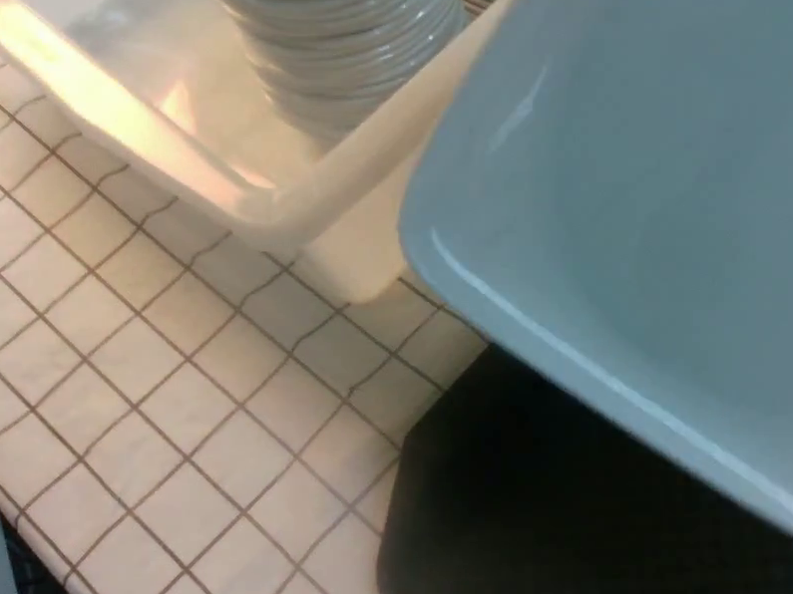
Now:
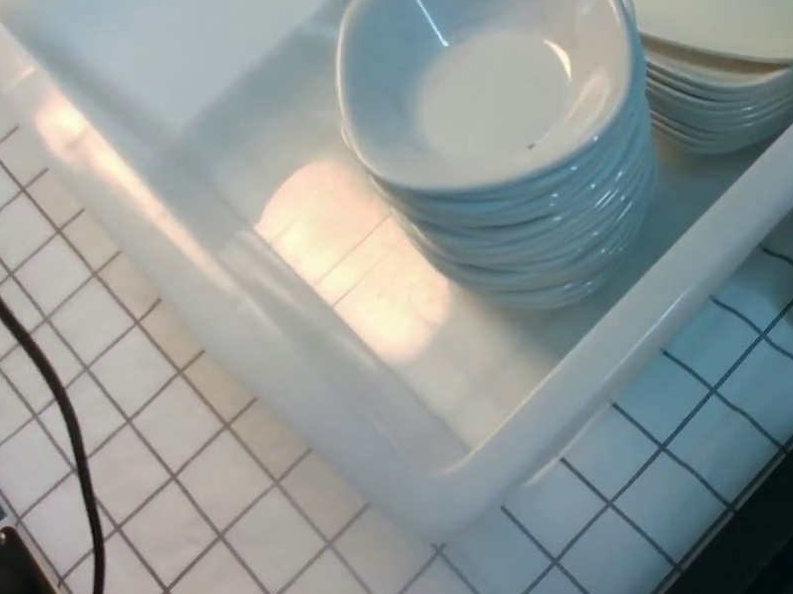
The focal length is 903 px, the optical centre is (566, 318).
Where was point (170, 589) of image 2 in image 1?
[36, 408]
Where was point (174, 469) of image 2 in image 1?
[41, 309]
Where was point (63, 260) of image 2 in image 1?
out of view
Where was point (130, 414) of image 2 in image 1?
out of view
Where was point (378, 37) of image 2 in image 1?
out of view
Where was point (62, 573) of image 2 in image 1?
out of view
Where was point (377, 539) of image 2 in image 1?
[233, 349]
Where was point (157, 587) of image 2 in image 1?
[24, 407]
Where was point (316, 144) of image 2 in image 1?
[179, 46]
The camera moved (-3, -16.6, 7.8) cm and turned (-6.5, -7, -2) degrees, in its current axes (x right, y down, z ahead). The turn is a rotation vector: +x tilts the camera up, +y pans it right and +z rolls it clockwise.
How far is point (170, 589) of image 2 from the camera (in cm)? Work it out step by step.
Match in image 1: (36, 408)
Lens distortion: small
Without the rotation = (36, 408) rotated by (6.5, 7, 2) degrees = (176, 287)
Shift in y = 287 - 589 = -302 px
Pixels from centre = 287 - 318 = -31 px
Depth = (focal length × move down - pixels from centre × move ahead) / shift = (903 × (-16.6) - (-31) × 7.8) / (-302) = (-14989.8 - (-241.8)) / (-302) = -14748 / (-302) = 48.8 cm
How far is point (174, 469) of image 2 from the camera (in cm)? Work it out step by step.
Match in image 1: (41, 309)
Lens distortion: small
Without the rotation = (41, 309) rotated by (6.5, 7, 2) degrees = (178, 194)
Shift in y = 194 - 469 = -275 px
Pixels from centre = 194 - 318 = -124 px
Depth = (focal length × move down - pixels from centre × move ahead) / shift = (903 × (-16.6) - (-124) × 7.8) / (-275) = (-14989.8 - (-967.2)) / (-275) = -14022.6 / (-275) = 51.0 cm
